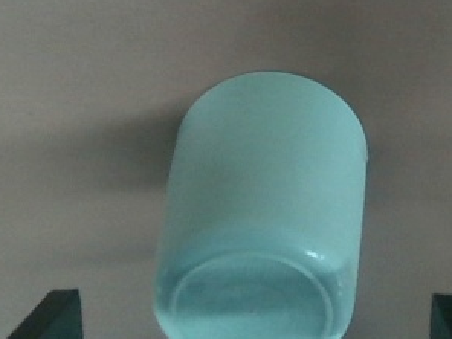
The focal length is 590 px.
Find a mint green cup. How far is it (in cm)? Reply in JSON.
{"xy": [261, 231], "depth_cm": 15.3}
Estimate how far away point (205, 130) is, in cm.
20.4
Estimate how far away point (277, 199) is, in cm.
16.3
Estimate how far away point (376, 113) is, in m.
0.228
